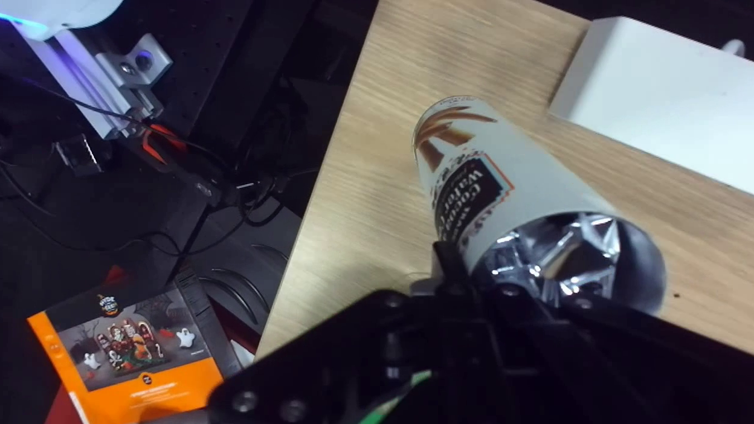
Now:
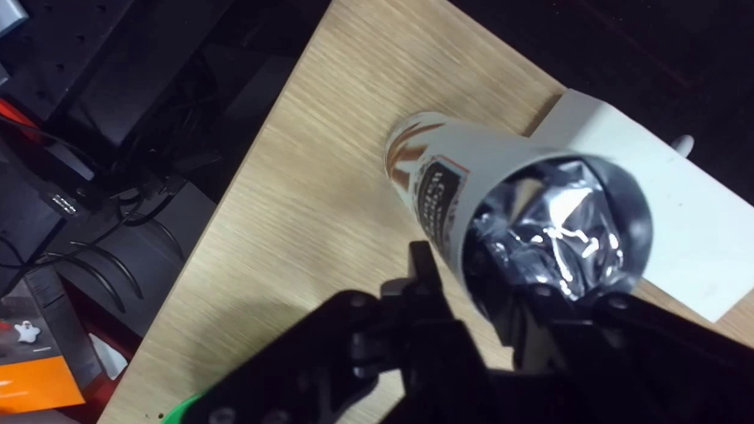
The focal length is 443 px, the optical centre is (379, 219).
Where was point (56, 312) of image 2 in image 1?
[205, 320]
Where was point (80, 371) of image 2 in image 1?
[226, 372]
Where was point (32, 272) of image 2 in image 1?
[186, 285]
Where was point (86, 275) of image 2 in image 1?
[225, 293]
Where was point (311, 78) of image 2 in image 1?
[371, 66]
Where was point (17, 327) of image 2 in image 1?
[178, 334]
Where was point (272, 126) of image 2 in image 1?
[346, 112]
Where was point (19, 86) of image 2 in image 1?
[169, 114]
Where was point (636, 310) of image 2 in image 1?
on the gripper
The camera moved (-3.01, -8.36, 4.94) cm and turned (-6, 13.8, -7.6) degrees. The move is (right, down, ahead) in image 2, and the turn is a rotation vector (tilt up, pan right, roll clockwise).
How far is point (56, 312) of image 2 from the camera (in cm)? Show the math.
Match in image 1: (205, 320)
Lens distortion: small
Without the rotation = (205, 320) rotated by (6, -13.8, 7.6) degrees = (60, 249)
Shift in y = 249 − 312 = -63 px
Pixels from centre = 249 − 219 = 30 px
Depth = (focal length × move down − pixels from centre × move ahead) ÷ shift = (443 × (-8.36) − 30 × 4.94) ÷ (-63) = (-3703.48 − 148.2) ÷ (-63) = -3851.68 ÷ (-63) = 61.1 cm
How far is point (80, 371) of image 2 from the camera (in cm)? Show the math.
Match in image 1: (226, 372)
Lens distortion: small
Without the rotation = (226, 372) rotated by (6, -13.8, 7.6) degrees = (81, 307)
Shift in y = 307 − 371 = -64 px
Pixels from centre = 307 − 219 = 88 px
Depth = (focal length × move down − pixels from centre × move ahead) ÷ shift = (443 × (-8.36) − 88 × 4.94) ÷ (-64) = (-3703.48 − 434.72) ÷ (-64) = -4138.2 ÷ (-64) = 64.7 cm
